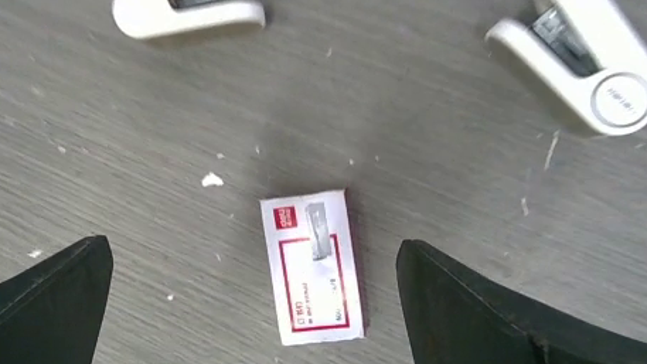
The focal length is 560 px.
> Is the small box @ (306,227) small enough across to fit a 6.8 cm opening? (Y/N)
Y
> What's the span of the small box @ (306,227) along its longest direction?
Best guess, 6.6 cm.
